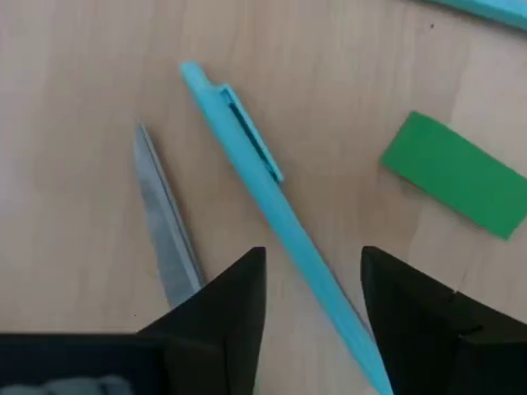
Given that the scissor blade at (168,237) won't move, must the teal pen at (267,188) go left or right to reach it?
left
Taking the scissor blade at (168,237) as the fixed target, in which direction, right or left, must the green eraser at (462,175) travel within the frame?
left
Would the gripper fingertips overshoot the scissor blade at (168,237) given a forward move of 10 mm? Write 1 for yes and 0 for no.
0
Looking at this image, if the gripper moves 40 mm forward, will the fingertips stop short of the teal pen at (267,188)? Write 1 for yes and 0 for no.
0
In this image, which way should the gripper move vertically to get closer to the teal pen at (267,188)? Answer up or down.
up
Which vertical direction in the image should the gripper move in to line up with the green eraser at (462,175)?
up
